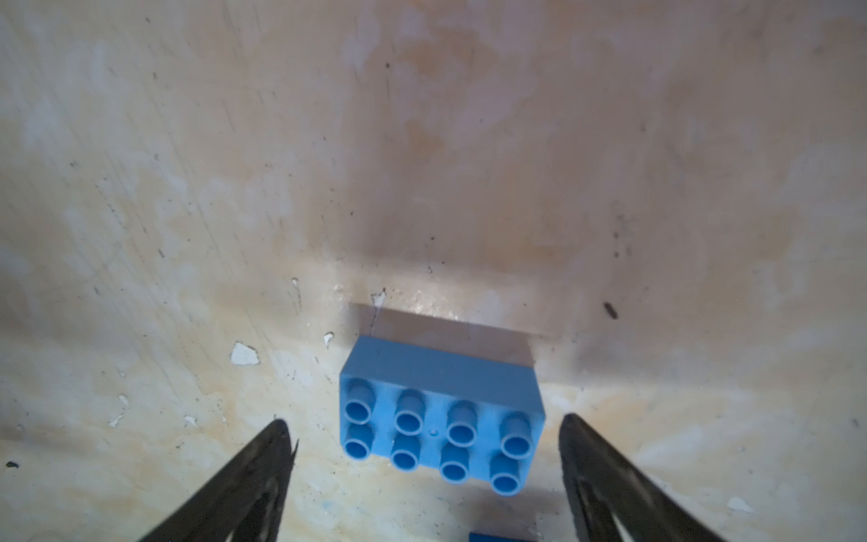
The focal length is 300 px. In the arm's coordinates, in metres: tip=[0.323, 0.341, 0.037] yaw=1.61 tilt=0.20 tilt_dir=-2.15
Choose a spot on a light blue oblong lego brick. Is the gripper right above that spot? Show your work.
Light blue oblong lego brick: at (441, 417)
Going straight down, the gripper lands at: (425, 431)
Offset right in the picture ≈ 0.005 m
Offset up in the picture ≈ 0.005 m
Picture right, in the arm's axes = (cos(yaw), sin(yaw)) = (cos(1.61), sin(1.61)) = (-0.039, 0.999)
Picture up, in the arm's axes = (-sin(yaw), cos(yaw)) = (-0.999, -0.039)
Move = offset right × picture right + offset up × picture up = 0.005 × (-0.039, 0.999) + 0.005 × (-0.999, -0.039) = (-0.005, 0.005) m
New position = tip + move = (0.323, 0.341) + (-0.005, 0.005) = (0.318, 0.346) m
Length of the move = √((-0.005)² + 0.005²) = 0.007 m
Lined up (within 0.02 m)? 0.007 < 0.02, so yes
